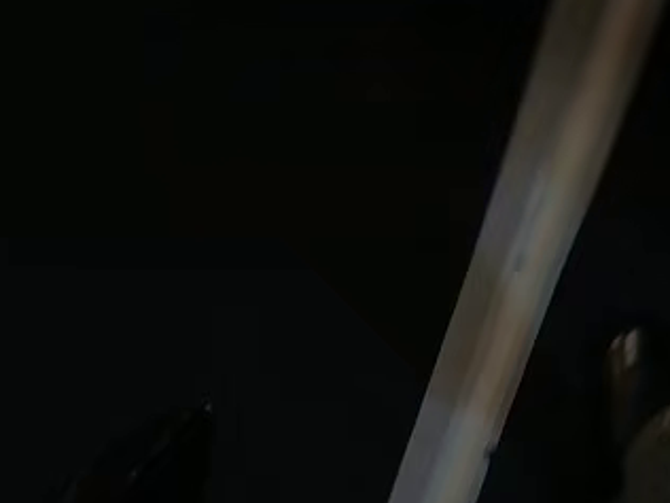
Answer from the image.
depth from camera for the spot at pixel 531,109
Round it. 0.64 metres.
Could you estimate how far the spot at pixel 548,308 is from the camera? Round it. 0.65 metres.
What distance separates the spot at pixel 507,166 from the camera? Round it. 0.64 metres.
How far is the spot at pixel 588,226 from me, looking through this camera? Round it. 0.64 metres.
